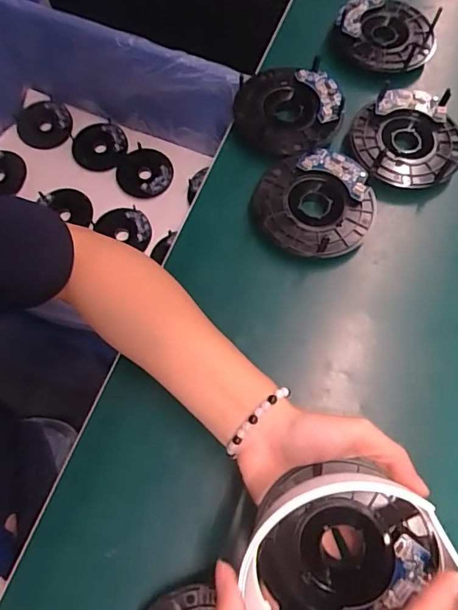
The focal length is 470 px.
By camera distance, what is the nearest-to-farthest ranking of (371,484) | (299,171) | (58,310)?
1. (371,484)
2. (299,171)
3. (58,310)

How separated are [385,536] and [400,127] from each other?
1.166ft

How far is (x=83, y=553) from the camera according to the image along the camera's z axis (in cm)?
32.3

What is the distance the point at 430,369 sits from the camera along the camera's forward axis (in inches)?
14.76

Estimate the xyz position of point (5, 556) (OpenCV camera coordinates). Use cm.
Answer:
(-18.5, 20.8, 38.4)

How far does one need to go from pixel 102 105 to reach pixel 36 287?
622 mm

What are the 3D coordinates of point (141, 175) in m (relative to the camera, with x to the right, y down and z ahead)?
(-0.166, -0.247, 0.887)

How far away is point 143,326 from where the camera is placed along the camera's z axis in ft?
1.074

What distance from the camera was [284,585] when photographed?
28.1 cm

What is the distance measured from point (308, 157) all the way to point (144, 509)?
1.037 feet

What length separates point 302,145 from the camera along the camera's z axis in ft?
1.412

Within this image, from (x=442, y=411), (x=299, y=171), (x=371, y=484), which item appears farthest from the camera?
(x=299, y=171)

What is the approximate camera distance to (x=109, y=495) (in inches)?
13.16

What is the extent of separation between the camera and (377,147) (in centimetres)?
43.0

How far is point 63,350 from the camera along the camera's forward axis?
953 millimetres

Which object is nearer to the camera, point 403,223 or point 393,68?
point 403,223

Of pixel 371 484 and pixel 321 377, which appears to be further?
pixel 321 377

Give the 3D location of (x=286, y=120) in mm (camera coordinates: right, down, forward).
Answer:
(56, -179, 452)

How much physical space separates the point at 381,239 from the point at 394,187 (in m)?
0.052

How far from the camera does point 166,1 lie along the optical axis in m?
0.886

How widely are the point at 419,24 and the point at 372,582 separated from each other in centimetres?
52.1

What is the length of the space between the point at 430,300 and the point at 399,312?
3.0cm

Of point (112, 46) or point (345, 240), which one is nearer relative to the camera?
point (345, 240)
